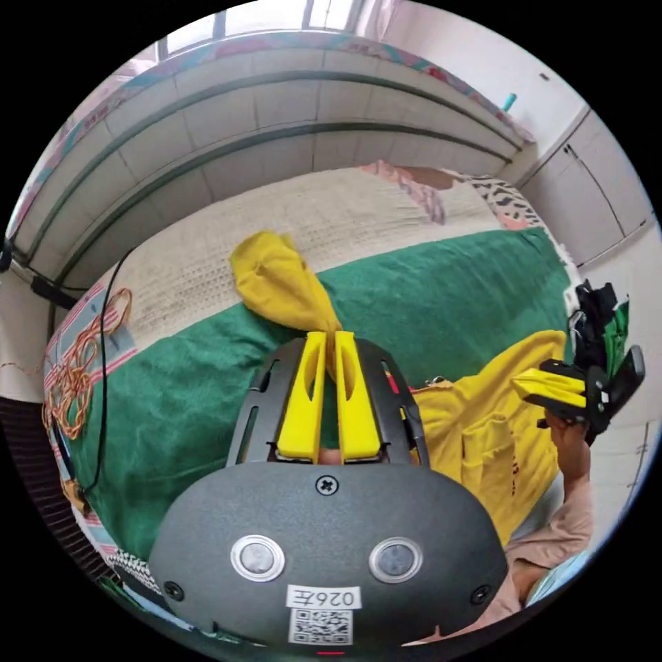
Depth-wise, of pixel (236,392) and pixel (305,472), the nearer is pixel (305,472).
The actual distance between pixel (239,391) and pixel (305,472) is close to 15.8 cm.
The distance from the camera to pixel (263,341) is 19.4 cm.
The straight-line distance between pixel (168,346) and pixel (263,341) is 12.1 cm.
